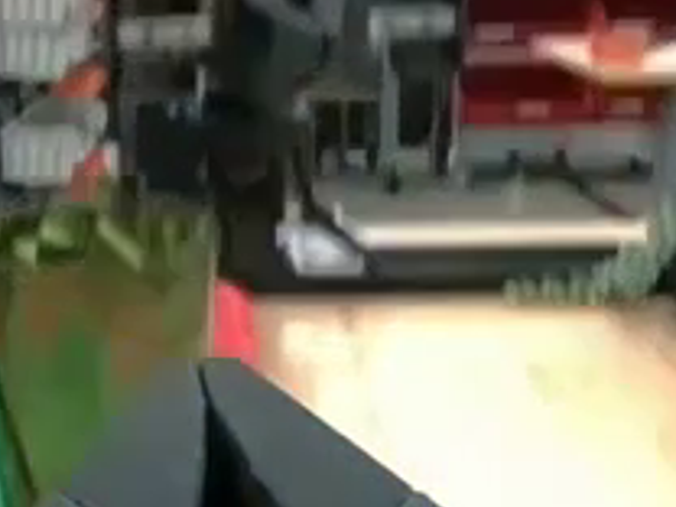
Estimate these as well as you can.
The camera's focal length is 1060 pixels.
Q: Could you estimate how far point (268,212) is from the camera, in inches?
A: Roughly 29 in from the viewpoint.
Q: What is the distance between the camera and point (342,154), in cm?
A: Approximately 454 cm.
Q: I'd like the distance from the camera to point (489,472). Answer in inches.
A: Around 21 in.
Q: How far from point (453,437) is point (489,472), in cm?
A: That's roughly 4 cm.
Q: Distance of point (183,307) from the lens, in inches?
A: Somewhere near 13 in.
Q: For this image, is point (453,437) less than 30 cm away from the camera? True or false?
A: false
